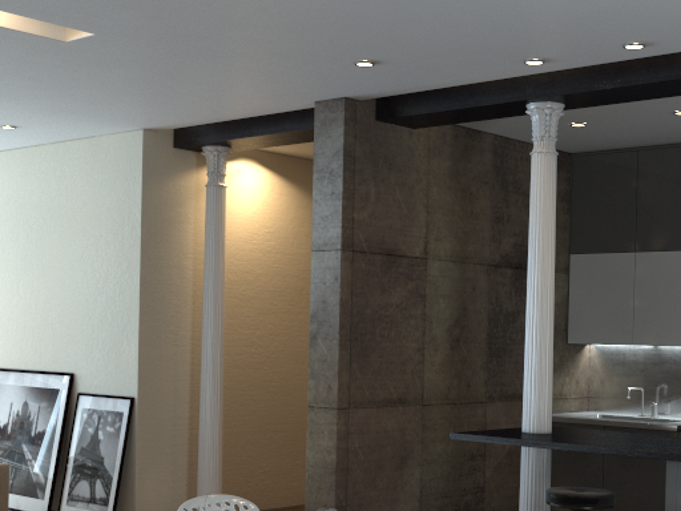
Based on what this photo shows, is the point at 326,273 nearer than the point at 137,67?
No

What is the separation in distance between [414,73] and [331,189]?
42.2 inches

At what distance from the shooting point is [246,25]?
592 centimetres

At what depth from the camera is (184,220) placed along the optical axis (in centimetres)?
921

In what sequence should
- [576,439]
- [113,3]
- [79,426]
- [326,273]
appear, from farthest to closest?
[79,426], [326,273], [576,439], [113,3]

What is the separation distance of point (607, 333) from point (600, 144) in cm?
146

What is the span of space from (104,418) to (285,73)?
3.42m

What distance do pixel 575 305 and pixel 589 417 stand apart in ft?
2.95

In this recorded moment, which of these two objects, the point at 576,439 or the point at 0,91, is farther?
the point at 0,91

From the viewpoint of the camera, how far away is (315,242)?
7.66 meters

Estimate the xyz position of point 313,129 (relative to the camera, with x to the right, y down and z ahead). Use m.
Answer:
(-0.18, -0.86, 8.20)

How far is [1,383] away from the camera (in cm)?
1002

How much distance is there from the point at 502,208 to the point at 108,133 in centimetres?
307

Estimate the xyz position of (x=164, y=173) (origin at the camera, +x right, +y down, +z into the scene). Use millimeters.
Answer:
(-1338, -615, 9092)

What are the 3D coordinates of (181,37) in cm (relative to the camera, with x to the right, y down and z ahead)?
(-81, -111, 620)

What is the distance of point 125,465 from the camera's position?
8.88m

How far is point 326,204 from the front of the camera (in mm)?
7618

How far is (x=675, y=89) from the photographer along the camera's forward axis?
6.59 meters

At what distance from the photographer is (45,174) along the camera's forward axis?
9.80m

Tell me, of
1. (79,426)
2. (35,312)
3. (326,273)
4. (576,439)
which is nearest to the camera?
(576,439)

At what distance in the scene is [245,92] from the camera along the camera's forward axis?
7.53 meters

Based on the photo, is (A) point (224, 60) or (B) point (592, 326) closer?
(A) point (224, 60)

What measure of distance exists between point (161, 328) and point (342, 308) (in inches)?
81.2
